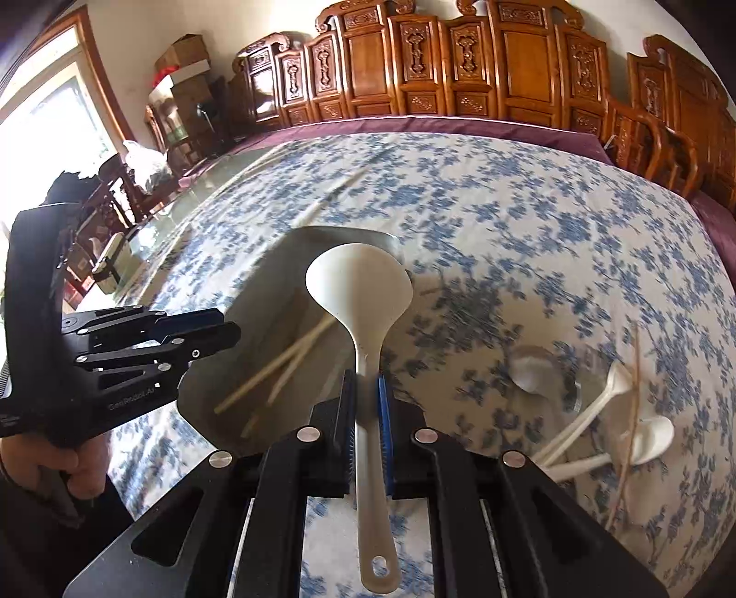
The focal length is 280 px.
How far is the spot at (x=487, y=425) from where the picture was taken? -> 17.4 centimeters
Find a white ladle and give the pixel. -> (x=363, y=294)
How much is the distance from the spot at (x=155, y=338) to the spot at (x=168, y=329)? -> 1.2 centimeters
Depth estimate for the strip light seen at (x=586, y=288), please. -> strip light not visible
